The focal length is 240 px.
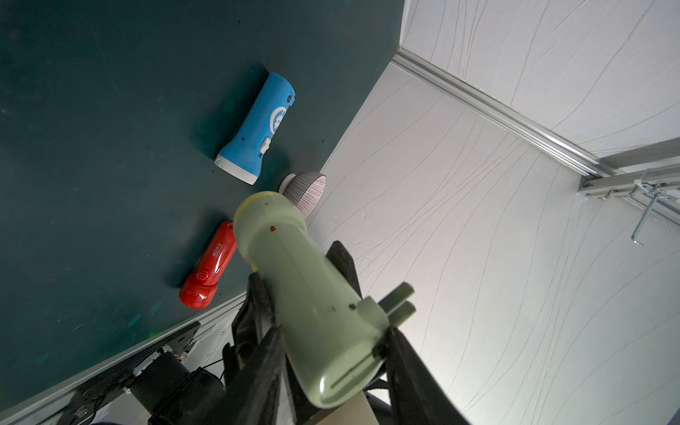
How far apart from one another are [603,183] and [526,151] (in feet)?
0.52

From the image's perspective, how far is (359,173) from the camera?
0.66 metres

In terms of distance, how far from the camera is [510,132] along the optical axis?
0.61 metres

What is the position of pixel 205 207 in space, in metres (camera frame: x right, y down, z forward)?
(-0.166, 0.002, 0.302)

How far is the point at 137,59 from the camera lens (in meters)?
0.16

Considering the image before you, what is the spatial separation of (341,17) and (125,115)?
0.29 metres

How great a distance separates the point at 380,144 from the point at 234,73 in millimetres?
483

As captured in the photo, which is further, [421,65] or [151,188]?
[421,65]

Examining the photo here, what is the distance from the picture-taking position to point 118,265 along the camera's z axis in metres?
0.24

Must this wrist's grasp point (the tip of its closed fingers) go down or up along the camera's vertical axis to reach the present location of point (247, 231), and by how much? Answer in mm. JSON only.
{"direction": "up", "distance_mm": 36}

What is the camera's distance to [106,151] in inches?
6.76

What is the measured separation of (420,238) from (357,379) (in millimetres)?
571

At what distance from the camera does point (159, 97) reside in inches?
7.17

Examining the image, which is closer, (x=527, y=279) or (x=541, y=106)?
(x=541, y=106)

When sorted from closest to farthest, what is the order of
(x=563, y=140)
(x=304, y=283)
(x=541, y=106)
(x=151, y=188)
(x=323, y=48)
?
(x=304, y=283)
(x=151, y=188)
(x=323, y=48)
(x=541, y=106)
(x=563, y=140)

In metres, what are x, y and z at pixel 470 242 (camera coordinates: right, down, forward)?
(0.341, 0.088, 0.606)

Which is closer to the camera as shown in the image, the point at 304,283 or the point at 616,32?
the point at 304,283

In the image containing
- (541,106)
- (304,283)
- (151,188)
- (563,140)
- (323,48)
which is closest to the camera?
(304,283)

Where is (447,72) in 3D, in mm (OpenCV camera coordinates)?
(289, -323, 619)

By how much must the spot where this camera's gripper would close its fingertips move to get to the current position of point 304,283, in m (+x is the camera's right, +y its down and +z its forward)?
(-0.015, -0.017, 0.014)

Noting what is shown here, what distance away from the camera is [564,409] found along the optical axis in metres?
0.55

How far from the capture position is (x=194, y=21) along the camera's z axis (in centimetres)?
17.4

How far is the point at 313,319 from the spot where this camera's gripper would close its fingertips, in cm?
1.2

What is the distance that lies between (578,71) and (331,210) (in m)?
0.55

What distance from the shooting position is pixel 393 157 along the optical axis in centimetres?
64.8

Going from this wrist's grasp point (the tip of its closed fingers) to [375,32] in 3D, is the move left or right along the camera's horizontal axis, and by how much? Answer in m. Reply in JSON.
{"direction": "right", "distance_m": 0.073}

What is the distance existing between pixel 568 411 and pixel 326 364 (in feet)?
2.67
